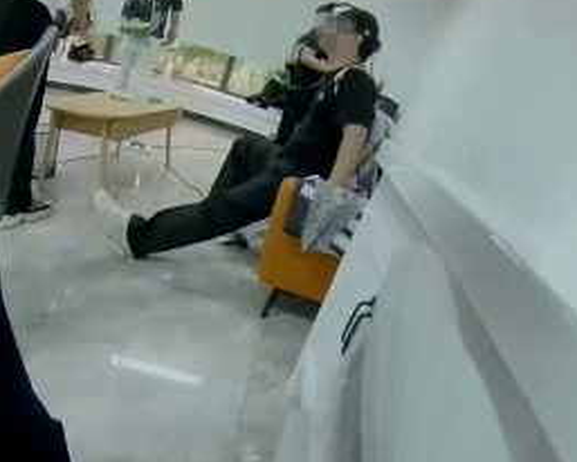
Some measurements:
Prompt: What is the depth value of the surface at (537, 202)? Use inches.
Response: ~33.2 in

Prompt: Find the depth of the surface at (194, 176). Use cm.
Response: ~255.9 cm

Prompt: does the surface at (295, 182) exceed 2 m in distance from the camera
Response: no

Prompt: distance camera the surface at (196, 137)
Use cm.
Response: ~363.2 cm

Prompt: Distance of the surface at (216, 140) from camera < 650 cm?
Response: yes

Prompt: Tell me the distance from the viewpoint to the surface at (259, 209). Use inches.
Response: ~55.0 in

